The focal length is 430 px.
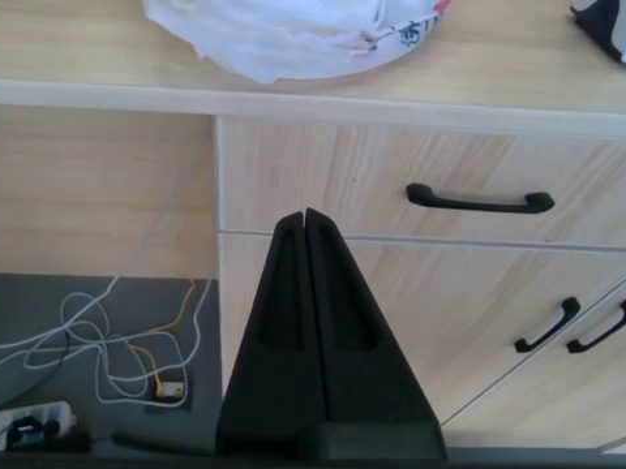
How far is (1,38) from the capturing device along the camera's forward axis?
0.304 m

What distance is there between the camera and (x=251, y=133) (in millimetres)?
312

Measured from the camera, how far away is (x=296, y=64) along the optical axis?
0.948 feet

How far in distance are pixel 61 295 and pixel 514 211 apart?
121.2cm

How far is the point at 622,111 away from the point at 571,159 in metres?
0.044

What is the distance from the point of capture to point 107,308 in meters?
1.181

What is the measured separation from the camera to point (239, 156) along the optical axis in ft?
1.075

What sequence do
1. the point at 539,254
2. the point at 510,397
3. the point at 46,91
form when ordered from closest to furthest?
the point at 46,91 < the point at 539,254 < the point at 510,397

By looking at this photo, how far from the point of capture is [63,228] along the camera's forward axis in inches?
42.21

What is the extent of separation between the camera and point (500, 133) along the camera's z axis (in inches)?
12.98

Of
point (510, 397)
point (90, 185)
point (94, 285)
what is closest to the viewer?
point (510, 397)

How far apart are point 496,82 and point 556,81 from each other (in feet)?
0.165

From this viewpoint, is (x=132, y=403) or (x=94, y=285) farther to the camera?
(x=94, y=285)

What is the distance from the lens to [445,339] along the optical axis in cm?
60.0

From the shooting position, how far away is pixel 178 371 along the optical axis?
1.102m

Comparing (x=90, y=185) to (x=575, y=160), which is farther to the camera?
(x=90, y=185)

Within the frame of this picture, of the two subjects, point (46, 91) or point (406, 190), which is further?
point (406, 190)

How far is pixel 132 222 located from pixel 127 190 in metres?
0.110

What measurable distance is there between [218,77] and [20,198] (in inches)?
36.86

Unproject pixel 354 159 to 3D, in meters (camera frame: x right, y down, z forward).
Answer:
(0.032, -0.058, 0.337)

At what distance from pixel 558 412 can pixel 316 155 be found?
84.9 cm

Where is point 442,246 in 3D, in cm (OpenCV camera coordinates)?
(12.8, 1.3, 43.6)

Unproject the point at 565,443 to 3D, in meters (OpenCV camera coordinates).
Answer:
(0.620, 0.518, 1.106)
